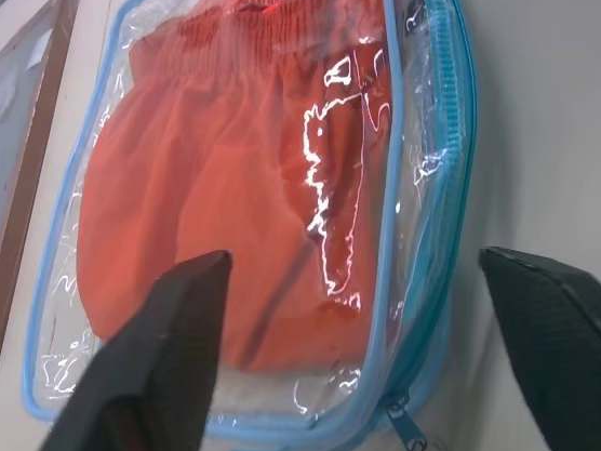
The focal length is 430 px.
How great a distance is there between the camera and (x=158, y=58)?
7.91 inches

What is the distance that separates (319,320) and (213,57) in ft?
0.409

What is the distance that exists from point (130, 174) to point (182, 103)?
3.8 cm

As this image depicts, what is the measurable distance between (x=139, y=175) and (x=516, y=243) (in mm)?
145

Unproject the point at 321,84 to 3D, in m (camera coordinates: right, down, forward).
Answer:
(0.007, -0.049, 0.149)

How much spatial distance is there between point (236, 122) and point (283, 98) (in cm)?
2.2

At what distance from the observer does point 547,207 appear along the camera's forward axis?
125mm

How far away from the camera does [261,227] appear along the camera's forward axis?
139 mm

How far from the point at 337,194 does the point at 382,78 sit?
0.041m

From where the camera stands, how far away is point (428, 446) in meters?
0.113

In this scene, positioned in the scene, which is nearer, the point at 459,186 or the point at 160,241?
the point at 459,186

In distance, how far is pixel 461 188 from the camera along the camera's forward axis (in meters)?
0.119

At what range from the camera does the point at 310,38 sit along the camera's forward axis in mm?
158

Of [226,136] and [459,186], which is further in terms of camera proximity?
[226,136]

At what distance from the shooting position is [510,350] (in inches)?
3.46

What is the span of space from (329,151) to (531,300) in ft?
0.251

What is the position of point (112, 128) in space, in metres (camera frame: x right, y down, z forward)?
(-0.087, -0.045, 0.200)

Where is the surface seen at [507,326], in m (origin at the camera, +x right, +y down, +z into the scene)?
(0.044, 0.022, 0.090)

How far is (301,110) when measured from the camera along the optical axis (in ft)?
0.489

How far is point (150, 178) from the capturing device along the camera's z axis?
6.91 inches
